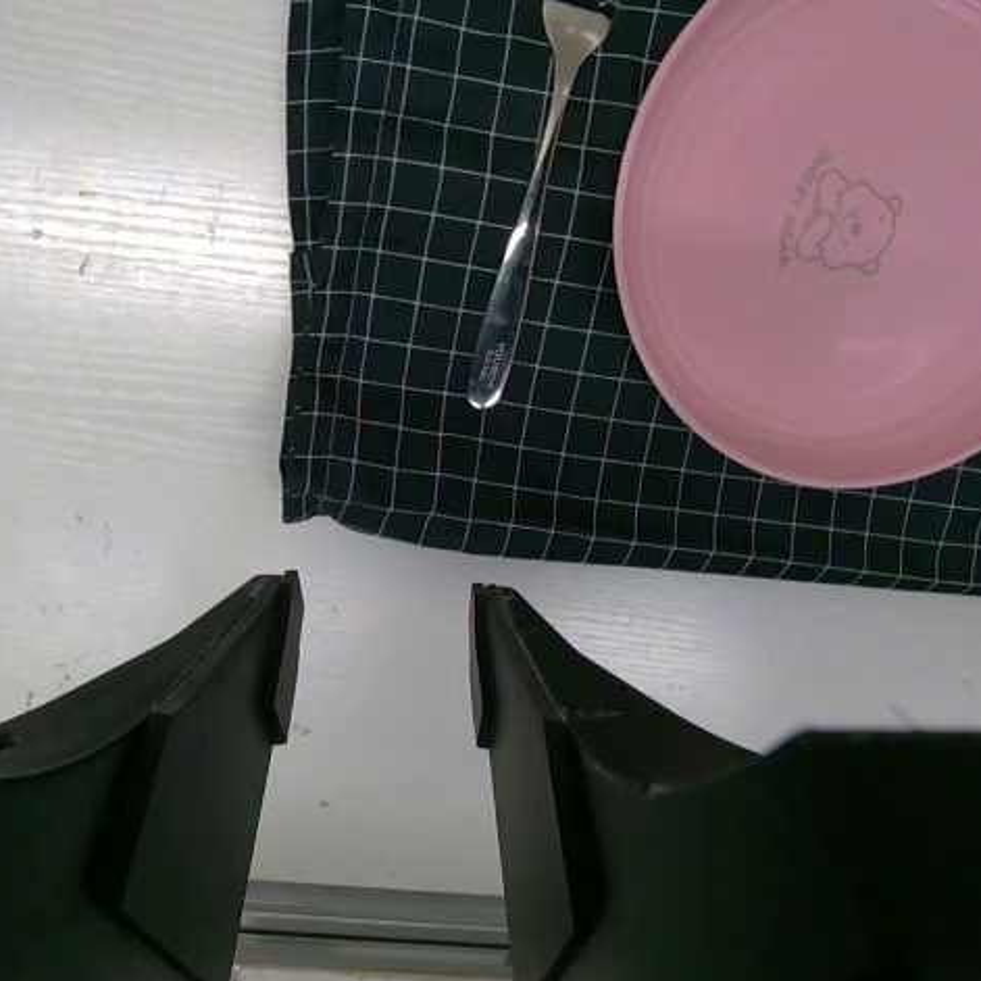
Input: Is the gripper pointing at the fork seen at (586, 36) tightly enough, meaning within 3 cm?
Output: nope
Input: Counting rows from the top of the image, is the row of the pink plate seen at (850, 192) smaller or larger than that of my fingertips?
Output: smaller
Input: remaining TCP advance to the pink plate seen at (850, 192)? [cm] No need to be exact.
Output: 21 cm
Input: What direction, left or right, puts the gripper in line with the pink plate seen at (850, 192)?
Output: right
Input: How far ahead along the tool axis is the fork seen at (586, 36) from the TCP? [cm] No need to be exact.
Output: 23 cm
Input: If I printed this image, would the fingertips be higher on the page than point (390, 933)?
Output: yep
